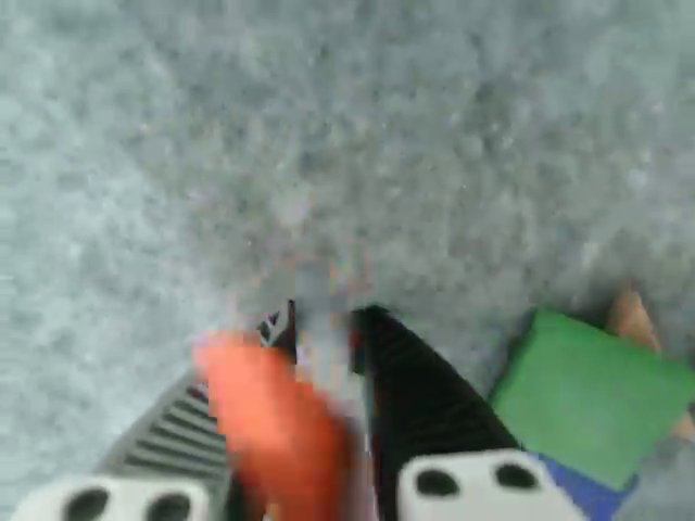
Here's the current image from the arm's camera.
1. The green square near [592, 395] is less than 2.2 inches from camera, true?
No
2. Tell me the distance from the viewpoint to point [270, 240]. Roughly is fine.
4 inches
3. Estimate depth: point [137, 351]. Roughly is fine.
5 inches
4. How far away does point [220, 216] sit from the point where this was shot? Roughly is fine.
4 inches
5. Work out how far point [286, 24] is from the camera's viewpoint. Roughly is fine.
4 inches
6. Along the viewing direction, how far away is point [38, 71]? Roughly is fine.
4 inches
